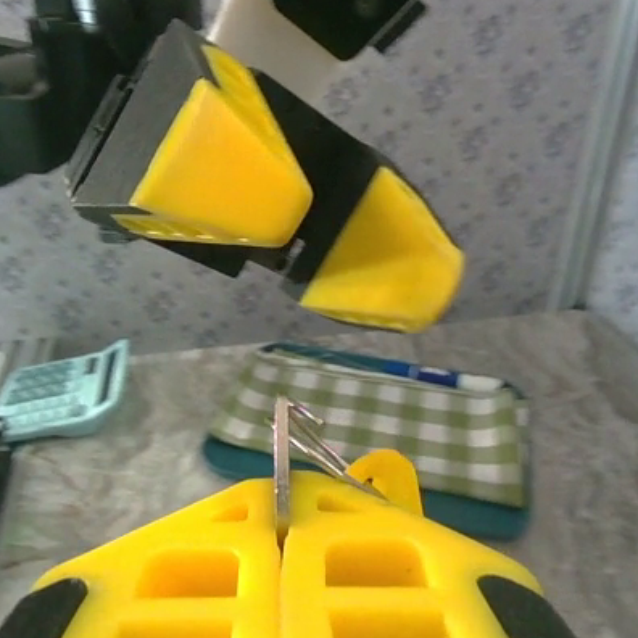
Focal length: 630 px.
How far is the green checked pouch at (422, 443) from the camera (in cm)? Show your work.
Real size ≈ 31.3 cm
Opposite edges: (224, 396), (531, 469)
Size in the image = √((531 − 224)² + (469 − 396)²) = 316 px
Distance from the camera = focal length × real size / size in the image = 630 × 31.3 / 316 = 62.4 cm
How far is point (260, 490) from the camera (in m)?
0.084
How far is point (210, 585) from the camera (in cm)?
7.3
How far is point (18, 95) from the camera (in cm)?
27.5
